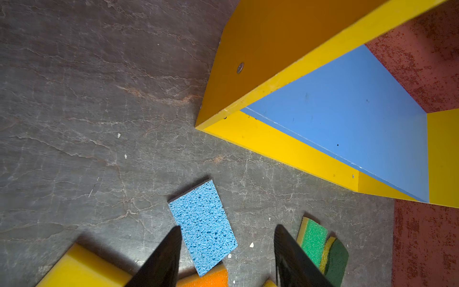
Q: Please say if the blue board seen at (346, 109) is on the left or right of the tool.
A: right
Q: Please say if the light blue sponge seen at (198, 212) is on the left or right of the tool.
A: left
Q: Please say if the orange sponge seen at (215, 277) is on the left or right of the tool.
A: left
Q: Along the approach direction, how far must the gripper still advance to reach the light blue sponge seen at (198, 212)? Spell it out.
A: twelve centimetres
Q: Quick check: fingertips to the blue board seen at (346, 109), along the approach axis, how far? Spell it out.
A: seventeen centimetres
